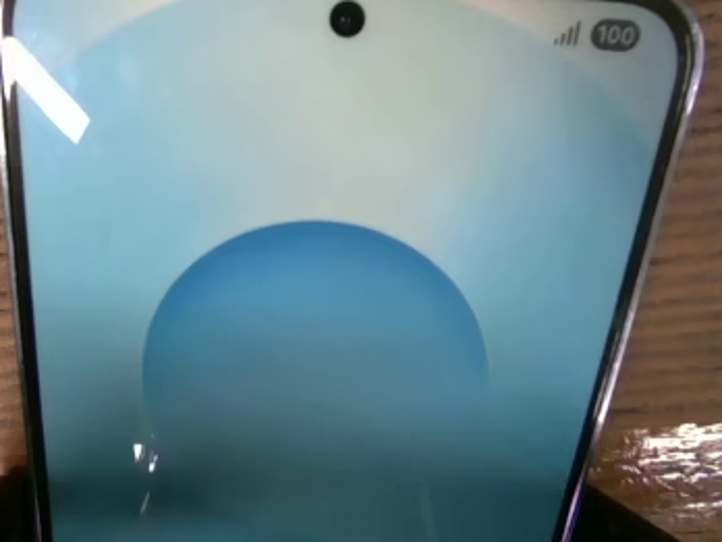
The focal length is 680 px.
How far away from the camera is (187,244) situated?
2.85 inches

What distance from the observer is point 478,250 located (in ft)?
0.25

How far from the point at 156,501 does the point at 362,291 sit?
3.8 centimetres

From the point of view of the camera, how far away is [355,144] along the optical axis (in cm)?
7.0

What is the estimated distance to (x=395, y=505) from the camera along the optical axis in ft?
0.28

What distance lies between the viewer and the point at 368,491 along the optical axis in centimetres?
8.5

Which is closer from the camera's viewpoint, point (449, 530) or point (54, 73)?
point (54, 73)

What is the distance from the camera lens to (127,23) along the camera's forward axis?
6.5 cm

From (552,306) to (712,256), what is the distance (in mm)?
24

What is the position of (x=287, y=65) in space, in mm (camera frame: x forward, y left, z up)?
(67, 8, 21)

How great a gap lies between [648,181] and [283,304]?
0.04 meters

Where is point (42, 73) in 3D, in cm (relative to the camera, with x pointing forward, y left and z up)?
(6.6, 3.3, 2.0)

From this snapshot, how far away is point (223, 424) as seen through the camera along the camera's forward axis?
0.261 ft

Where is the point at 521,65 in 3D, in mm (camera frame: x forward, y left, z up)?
(70, -16, 21)

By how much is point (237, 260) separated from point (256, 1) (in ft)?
0.09

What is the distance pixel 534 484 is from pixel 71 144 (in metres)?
0.07

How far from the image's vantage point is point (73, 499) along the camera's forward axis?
3.24 inches

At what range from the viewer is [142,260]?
7.3 cm

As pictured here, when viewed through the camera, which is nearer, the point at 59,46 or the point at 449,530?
the point at 59,46

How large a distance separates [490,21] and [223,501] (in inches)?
2.50
